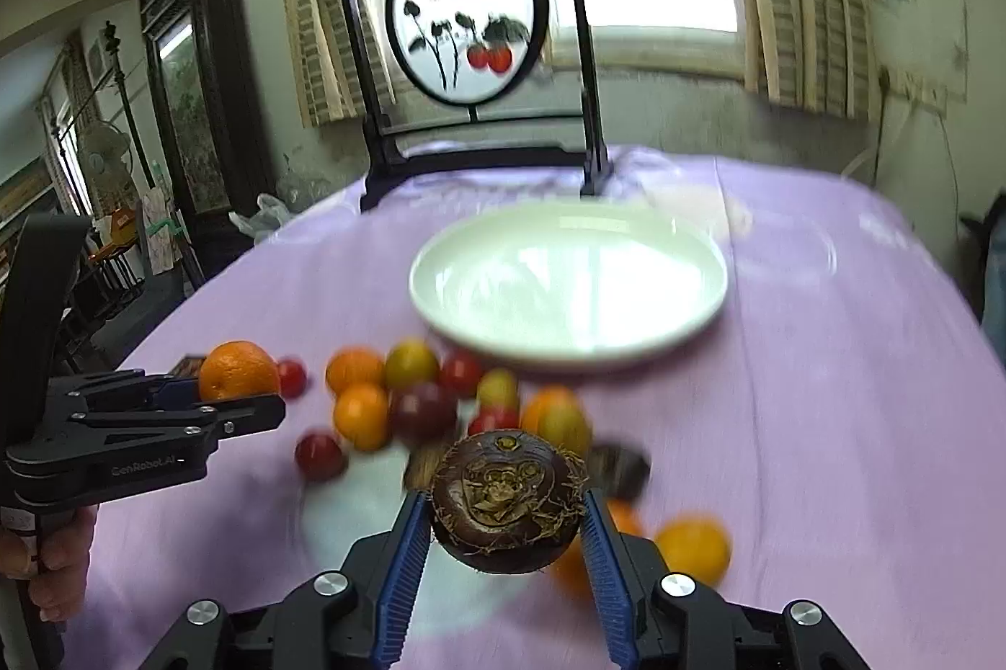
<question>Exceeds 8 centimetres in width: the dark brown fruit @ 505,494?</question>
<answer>No.</answer>
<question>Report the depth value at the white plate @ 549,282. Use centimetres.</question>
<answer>Roughly 36.5 centimetres.</answer>
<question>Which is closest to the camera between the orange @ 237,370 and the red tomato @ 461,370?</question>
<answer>Going with the orange.</answer>
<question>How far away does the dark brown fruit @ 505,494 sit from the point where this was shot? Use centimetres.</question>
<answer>The dark brown fruit @ 505,494 sits about 10.9 centimetres away.</answer>
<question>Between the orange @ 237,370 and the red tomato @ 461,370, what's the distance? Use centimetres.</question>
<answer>I'd say 13.2 centimetres.</answer>
